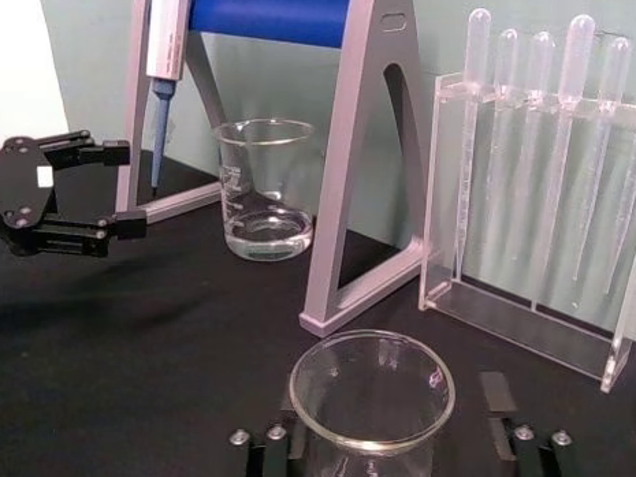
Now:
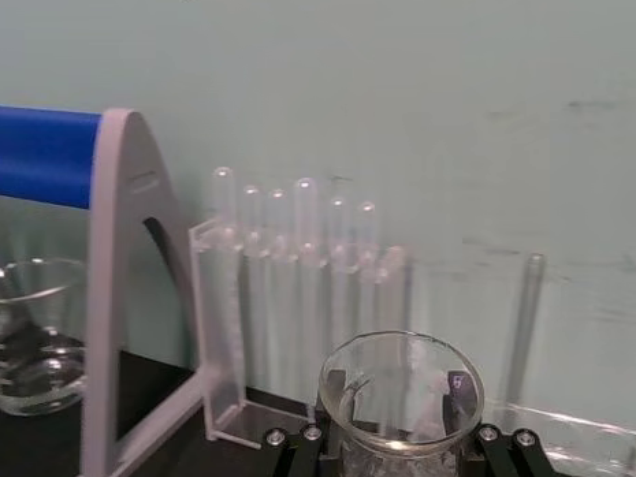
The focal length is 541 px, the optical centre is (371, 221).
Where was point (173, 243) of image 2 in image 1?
[409, 97]
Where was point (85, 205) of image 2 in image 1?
[337, 43]
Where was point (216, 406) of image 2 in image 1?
[430, 278]
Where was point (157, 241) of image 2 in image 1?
[393, 95]
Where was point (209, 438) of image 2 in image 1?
[420, 307]
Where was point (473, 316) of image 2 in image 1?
out of view
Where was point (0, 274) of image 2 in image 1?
[239, 127]
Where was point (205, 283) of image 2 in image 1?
[442, 140]
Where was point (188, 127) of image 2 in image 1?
out of view
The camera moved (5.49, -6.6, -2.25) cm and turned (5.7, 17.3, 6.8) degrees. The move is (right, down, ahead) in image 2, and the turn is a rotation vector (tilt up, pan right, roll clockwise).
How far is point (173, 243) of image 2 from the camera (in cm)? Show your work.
Same point in image 1: (409, 97)
Lens distortion: small
Corrected for the turn = (409, 97) rotated by (-5.7, -17.3, -6.8) degrees = (232, 156)
Shift in y = 156 - 243 = -87 px
Pixels from centre = 156 - 221 = -65 px
Depth = (focal length * move down - pixels from centre * move ahead) / shift = (541 * (-6.6) - (-65) * (-2.25)) / (-87) = (-3570.6 - 146.25) / (-87) = -3716.85 / (-87) = 42.7 cm
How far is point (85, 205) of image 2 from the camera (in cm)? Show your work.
Same point in image 1: (337, 43)
Lens distortion: small
Corrected for the turn = (337, 43) rotated by (-5.7, -17.3, -6.8) degrees = (149, 106)
Shift in y = 106 - 205 = -99 px
Pixels from centre = 106 - 221 = -115 px
Depth = (focal length * move down - pixels from centre * move ahead) / shift = (541 * (-6.6) - (-115) * (-2.25)) / (-99) = (-3570.6 - 258.75) / (-99) = -3829.35 / (-99) = 38.7 cm
